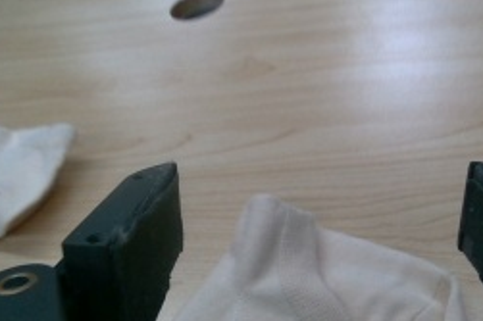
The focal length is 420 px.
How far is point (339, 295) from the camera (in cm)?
18.0
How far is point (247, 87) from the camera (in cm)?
28.2
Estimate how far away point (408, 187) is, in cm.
20.9
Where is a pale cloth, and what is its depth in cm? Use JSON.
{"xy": [324, 316], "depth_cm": 17.5}
